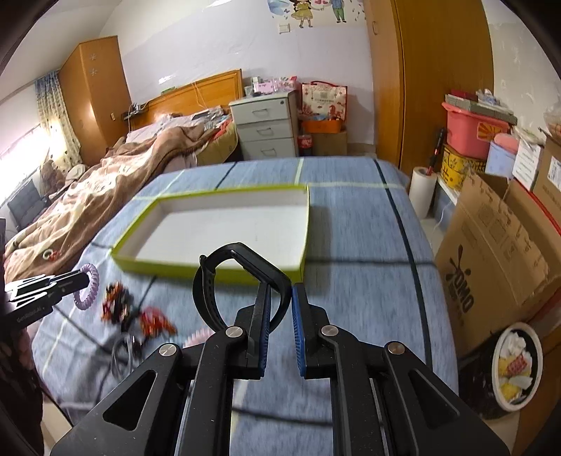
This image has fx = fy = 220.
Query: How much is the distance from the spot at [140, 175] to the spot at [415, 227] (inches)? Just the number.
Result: 38.1
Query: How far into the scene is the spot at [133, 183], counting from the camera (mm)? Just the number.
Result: 723
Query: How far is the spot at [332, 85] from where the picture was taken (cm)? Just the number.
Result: 130.6
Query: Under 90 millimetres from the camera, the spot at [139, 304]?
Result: No
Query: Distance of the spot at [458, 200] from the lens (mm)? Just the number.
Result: 495
